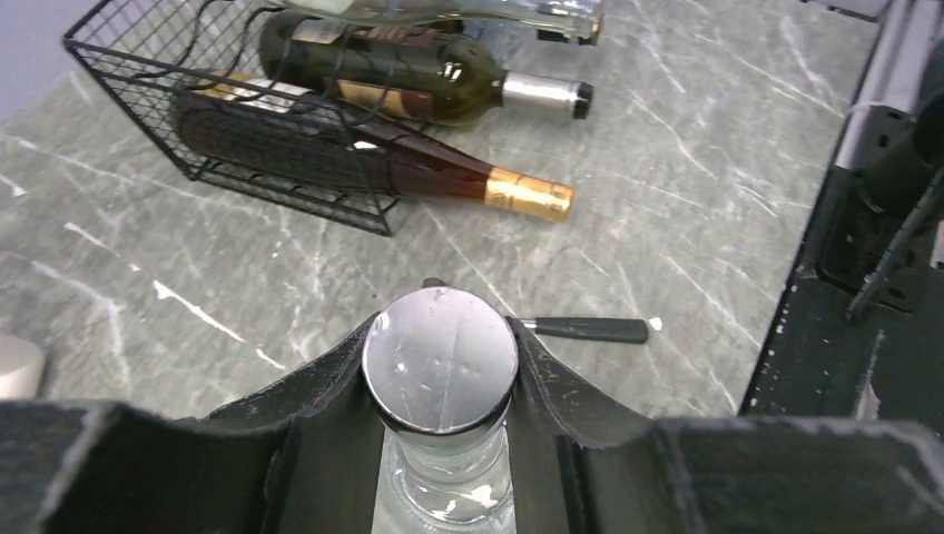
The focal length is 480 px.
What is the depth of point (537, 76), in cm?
38.2
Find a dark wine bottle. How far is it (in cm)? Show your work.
Pixel: (320, 52)
Edges: (259, 48), (590, 100)
Size in the image = √((590 - 259)² + (100 - 48)²) = 335 px
Actual size ≈ 29.0 cm
Distance from the camera = focal length × actual size / size in the image = 480 × 29.0 / 335 = 41.6 cm
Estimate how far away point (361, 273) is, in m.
0.385
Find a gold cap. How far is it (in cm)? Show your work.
Pixel: (519, 194)
Edges: (486, 184), (569, 206)
Size in the image = √((569 - 486)² + (206 - 184)²) = 86 px
Actual size ≈ 6.2 cm
Distance from the camera = focal length × actual size / size in the image = 480 × 6.2 / 86 = 34.6 cm
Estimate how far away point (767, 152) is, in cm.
42.5
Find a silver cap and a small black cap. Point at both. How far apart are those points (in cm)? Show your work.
Silver cap: pixel (441, 347), depth ≈ 10.1 cm
Small black cap: pixel (584, 91), depth ≈ 36.9 cm
Offset in the image plane ≈ 18.0 cm
Depth offset = 36.9 - 10.1 = 26.8 cm
Distance = √(offset in the image plane² + depth offset²) = √(18.0² + 26.8²) = 32.3 cm
